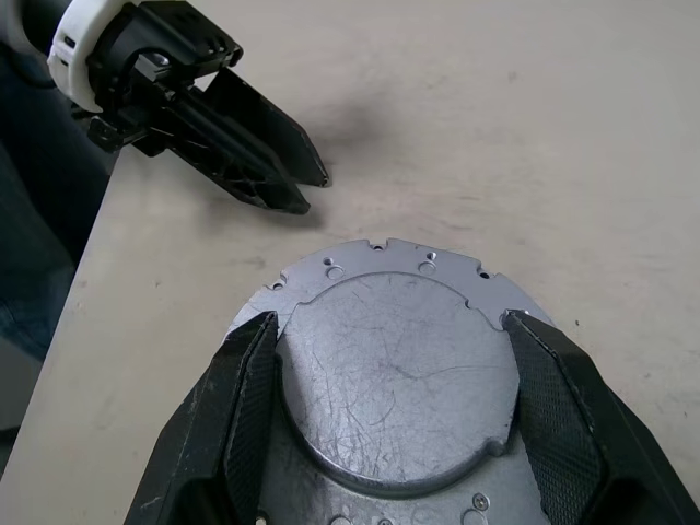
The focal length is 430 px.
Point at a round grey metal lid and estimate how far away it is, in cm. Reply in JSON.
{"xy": [399, 374], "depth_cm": 9.5}
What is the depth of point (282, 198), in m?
0.182
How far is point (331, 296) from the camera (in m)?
0.110
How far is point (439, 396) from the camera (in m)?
0.092
